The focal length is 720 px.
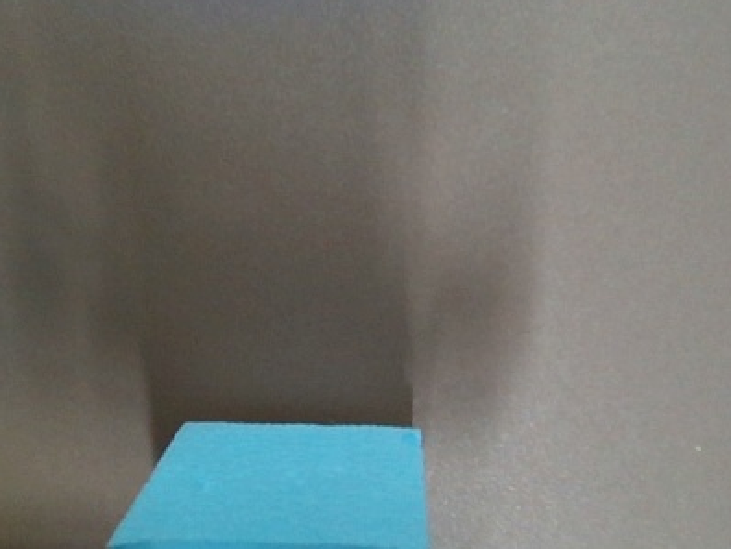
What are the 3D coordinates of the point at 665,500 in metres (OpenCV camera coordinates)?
(0.078, 0.059, 0.185)

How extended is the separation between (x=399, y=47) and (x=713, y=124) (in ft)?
0.244

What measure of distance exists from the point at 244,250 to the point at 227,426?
1.71 inches

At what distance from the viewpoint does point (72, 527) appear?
0.620 ft

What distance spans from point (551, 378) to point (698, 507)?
0.174ft

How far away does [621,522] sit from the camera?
0.610 feet

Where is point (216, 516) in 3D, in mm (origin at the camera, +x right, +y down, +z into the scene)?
(-26, 43, 122)

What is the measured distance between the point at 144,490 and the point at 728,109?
15.3 centimetres

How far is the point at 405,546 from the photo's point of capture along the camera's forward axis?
11.6 cm

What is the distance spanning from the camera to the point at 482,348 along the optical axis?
0.180 meters

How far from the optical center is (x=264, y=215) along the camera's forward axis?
6.92 inches

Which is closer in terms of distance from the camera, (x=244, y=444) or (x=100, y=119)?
(x=244, y=444)

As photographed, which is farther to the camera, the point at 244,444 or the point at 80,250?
the point at 80,250

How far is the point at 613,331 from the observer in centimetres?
17.9

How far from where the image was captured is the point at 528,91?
171 millimetres

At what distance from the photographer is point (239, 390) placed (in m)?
0.182

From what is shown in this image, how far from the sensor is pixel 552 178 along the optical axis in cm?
17.4

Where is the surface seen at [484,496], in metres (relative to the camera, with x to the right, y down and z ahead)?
(0.031, 0.058, 0.186)

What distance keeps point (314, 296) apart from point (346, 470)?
0.167 feet

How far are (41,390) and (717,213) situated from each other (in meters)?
0.175
